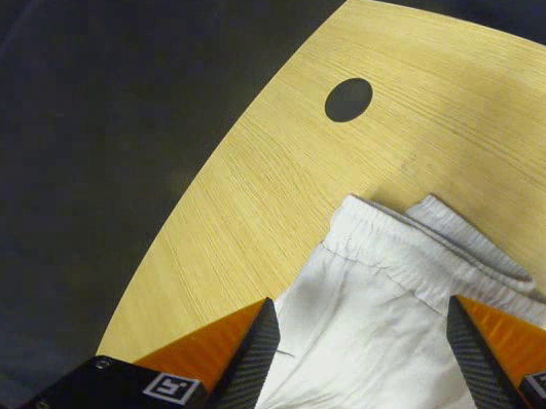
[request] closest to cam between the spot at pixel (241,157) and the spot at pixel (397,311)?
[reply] spot at pixel (397,311)
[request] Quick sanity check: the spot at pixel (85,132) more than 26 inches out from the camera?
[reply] No
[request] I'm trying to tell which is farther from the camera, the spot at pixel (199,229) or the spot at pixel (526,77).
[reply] spot at pixel (199,229)
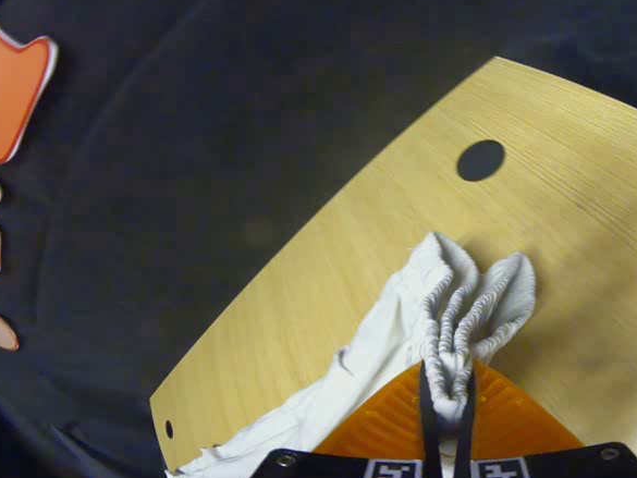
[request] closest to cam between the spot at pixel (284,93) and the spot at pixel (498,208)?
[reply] spot at pixel (498,208)
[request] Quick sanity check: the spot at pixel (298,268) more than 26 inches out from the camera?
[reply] No
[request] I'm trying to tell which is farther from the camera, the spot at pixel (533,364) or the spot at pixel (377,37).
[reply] spot at pixel (377,37)
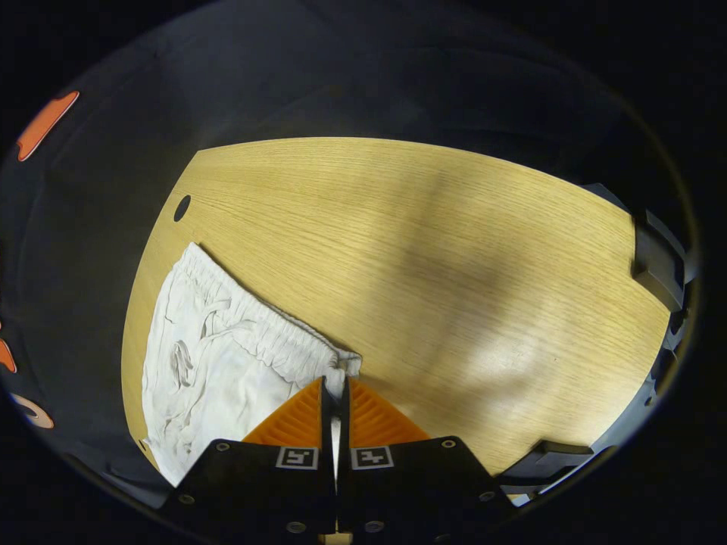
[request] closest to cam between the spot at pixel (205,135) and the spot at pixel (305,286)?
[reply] spot at pixel (305,286)
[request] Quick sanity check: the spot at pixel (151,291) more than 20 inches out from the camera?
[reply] No
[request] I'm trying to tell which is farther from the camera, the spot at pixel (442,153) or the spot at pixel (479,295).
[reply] spot at pixel (442,153)
